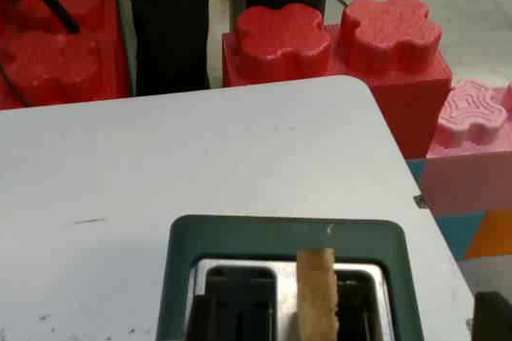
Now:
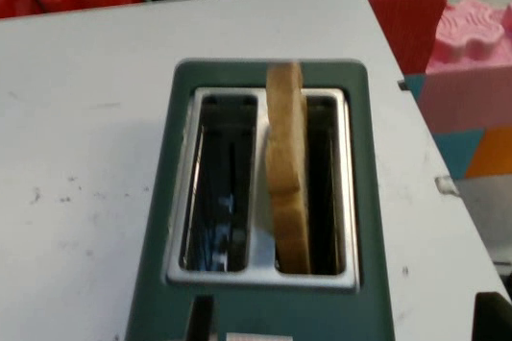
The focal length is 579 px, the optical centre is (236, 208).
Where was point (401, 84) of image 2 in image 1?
[418, 200]
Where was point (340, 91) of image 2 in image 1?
[377, 267]
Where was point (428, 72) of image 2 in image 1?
[429, 157]
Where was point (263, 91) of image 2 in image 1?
[282, 266]
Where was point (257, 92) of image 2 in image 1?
[275, 266]
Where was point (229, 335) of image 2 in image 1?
out of view
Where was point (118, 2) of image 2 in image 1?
[102, 86]
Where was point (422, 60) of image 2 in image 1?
[423, 144]
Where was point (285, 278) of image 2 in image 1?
out of view
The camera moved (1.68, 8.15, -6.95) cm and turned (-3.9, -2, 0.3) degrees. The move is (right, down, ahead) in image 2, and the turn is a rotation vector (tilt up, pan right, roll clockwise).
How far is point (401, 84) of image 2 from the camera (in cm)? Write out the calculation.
Match in image 1: (418, 200)
Lens distortion: small
With the camera's turn undone = (418, 200) rotated by (3.9, 2, -0.3) degrees = (441, 159)
Parallax in y = 159 - 84 = 75 px
Pixels from centre = 159 - 208 = -49 px
Depth = (focal length · move down - pixels from centre · move ahead) / parallax = (579 · 8.15 - (-49) · (-6.95)) / 75 = (4718.85 - 340.55) / 75 = 4378.3 / 75 = 58.4 cm
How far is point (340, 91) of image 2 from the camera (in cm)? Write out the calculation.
Match in image 1: (377, 267)
Lens distortion: small
With the camera's turn undone = (377, 267) rotated by (3.9, 2, -0.3) degrees = (398, 227)
Parallax in y = 227 - 91 = 136 px
Pixels from centre = 227 - 208 = 19 px
Depth = (focal length · move down - pixels from centre · move ahead) / parallax = (579 · 8.15 - 19 · (-6.95)) / 136 = (4718.85 - (-132.05)) / 136 = 4850.9 / 136 = 35.7 cm
